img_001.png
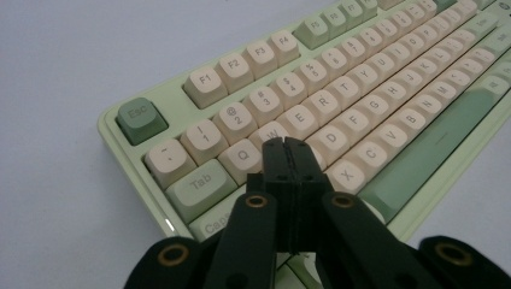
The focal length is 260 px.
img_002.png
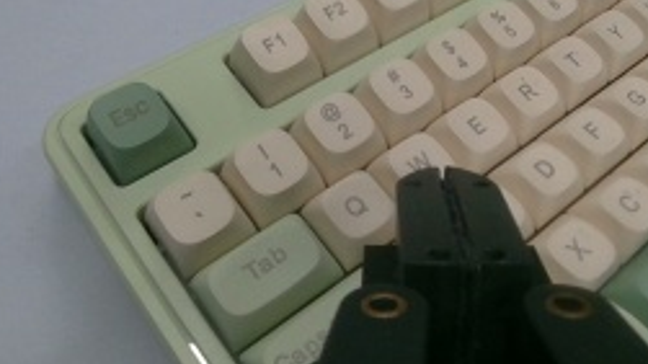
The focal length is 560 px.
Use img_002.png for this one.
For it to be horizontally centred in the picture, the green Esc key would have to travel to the right.
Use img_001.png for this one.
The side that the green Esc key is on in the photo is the left.
